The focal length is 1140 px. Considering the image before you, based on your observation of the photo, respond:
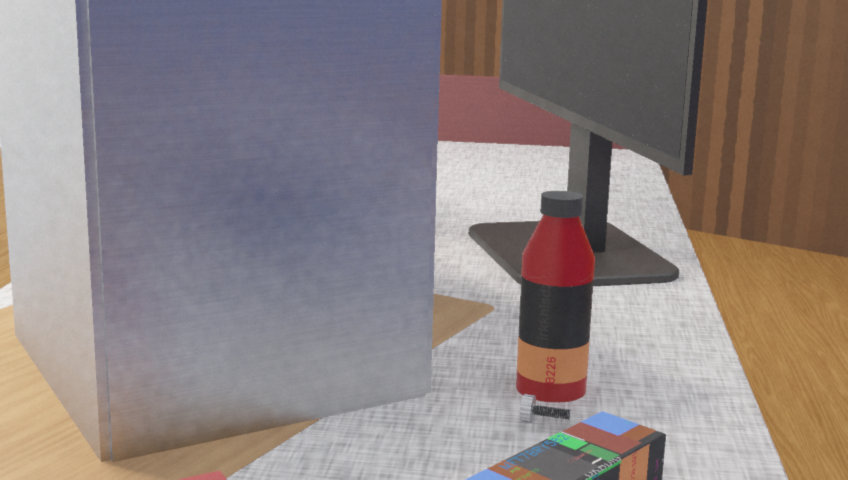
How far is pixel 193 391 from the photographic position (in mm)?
733

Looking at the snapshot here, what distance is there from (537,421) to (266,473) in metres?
0.197

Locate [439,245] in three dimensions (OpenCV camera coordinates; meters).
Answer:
(0.017, 0.006, 1.225)

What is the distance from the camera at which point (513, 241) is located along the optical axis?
1.211m

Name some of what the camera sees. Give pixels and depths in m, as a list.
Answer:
- bottle (556,303): 0.804 m
- bolt (539,410): 0.783 m

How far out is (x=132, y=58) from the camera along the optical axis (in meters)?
0.661

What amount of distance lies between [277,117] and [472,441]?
9.82 inches

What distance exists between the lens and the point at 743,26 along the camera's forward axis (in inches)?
163.64

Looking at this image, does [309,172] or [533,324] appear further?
[533,324]

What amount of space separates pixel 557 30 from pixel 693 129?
1.044ft

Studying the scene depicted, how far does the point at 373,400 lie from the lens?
806 mm

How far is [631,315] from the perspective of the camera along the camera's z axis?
101.6 centimetres

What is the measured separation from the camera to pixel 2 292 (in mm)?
1036

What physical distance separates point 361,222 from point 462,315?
262 millimetres

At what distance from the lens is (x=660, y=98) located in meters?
0.956

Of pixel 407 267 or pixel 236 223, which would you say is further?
pixel 407 267

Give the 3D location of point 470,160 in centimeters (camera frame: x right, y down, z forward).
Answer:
(6.9, -11.8, 168.1)

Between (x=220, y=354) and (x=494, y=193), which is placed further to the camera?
(x=494, y=193)
